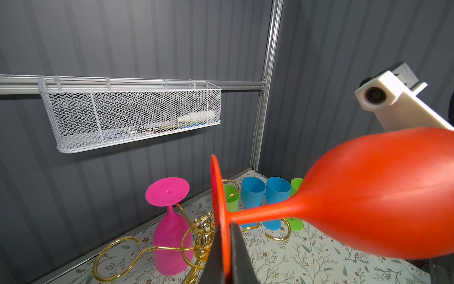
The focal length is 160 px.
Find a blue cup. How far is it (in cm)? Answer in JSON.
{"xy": [253, 185], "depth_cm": 59.4}
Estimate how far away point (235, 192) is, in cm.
51.0
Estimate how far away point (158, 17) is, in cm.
42.9
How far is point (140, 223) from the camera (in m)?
0.600
